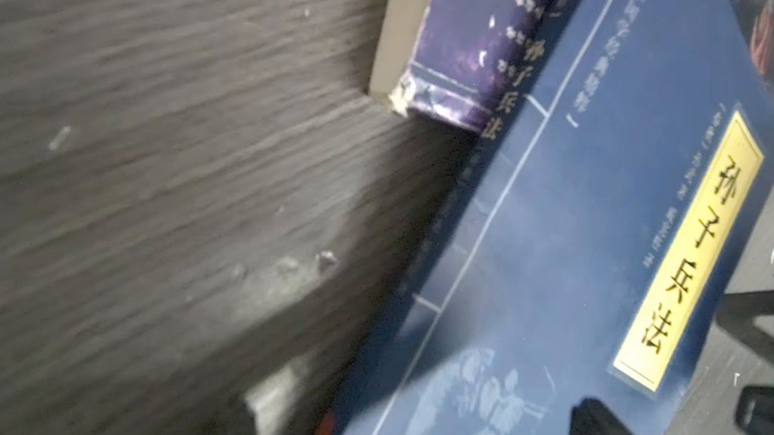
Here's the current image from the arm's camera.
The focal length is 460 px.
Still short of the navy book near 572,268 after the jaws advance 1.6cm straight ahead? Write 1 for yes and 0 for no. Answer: 1
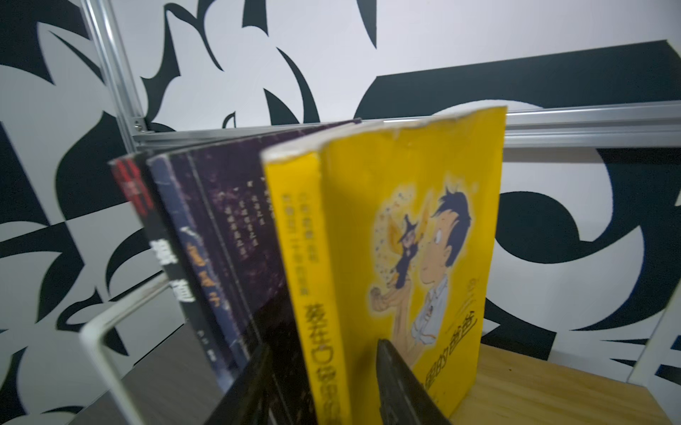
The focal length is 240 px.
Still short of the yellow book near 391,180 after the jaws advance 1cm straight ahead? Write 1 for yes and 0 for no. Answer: 1
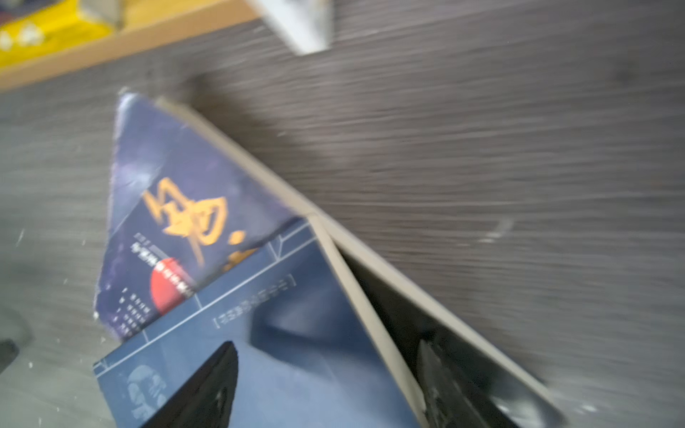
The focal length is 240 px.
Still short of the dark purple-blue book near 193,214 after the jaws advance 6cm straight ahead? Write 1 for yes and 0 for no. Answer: 0
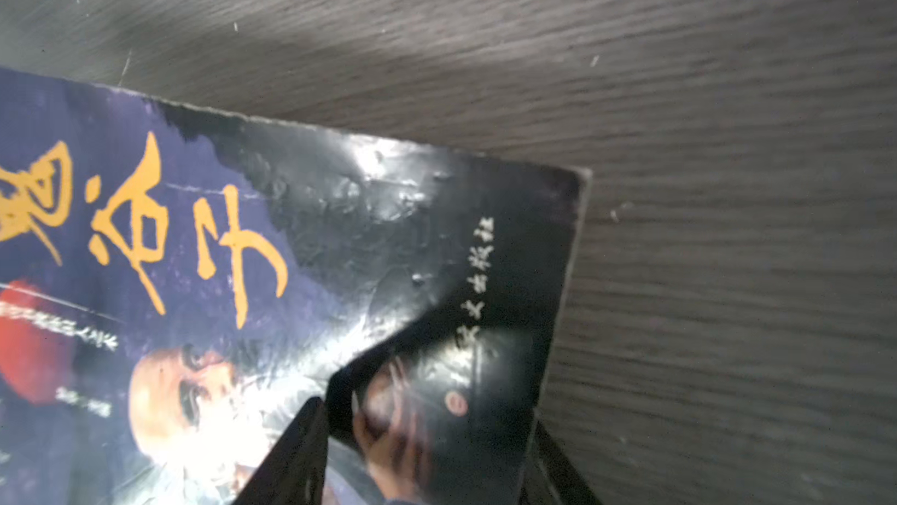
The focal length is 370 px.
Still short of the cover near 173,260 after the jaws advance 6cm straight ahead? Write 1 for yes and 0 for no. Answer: 0
